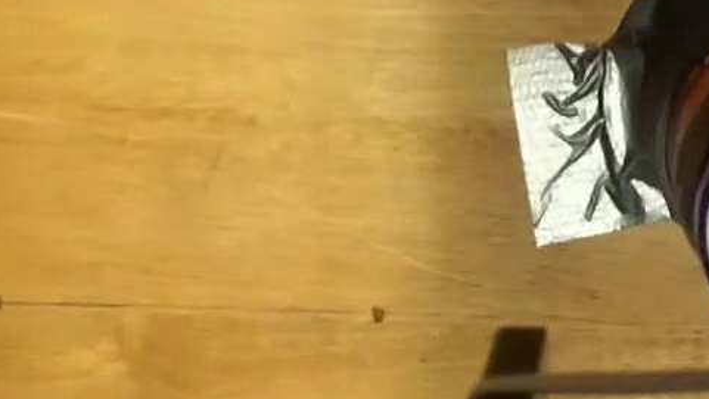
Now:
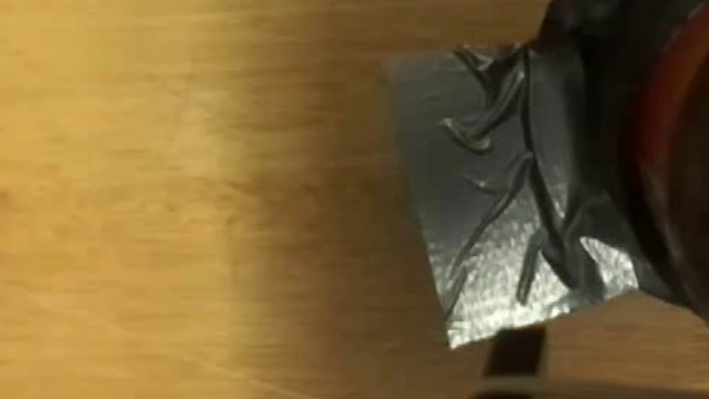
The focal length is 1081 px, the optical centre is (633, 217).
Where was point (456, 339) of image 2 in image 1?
[540, 241]
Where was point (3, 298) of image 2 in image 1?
[245, 186]
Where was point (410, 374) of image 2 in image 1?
[507, 261]
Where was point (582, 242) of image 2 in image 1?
[633, 183]
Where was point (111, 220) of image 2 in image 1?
[319, 141]
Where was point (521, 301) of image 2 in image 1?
[588, 219]
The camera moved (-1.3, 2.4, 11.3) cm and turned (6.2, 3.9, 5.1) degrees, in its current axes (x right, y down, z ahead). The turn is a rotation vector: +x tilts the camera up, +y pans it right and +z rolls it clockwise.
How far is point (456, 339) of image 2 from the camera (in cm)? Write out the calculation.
Same point in image 1: (540, 241)
Lens distortion: small
With the camera's turn undone = (540, 241) rotated by (-6.2, -3.9, -5.1) degrees = (472, 371)
Shift in y = 371 − 339 = 32 px
Pixels from centre = 371 − 217 = 154 px
Depth = (focal length × move down − pixels from centre × move ahead) ÷ shift = (1081 × 2.4 − 154 × 11.3) ÷ 32 = (2594.4 − 1740.2) ÷ 32 = 854.2 ÷ 32 = 26.7 cm
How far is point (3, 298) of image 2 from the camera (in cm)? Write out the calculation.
Same point in image 1: (245, 186)
Lens distortion: small
With the camera's turn undone = (245, 186) rotated by (-6.2, -3.9, -5.1) degrees = (162, 343)
Shift in x = 162 − 3 = 159 px
Pixels from centre = 162 − 633 = -471 px
Depth = (focal length × move right − pixels from centre × move ahead) ÷ shift = (1081 × (-1.3) − (-471) × 11.3) ÷ 159 = (-1405.3 − (-5322.3)) ÷ 159 = 3917 ÷ 159 = 24.6 cm
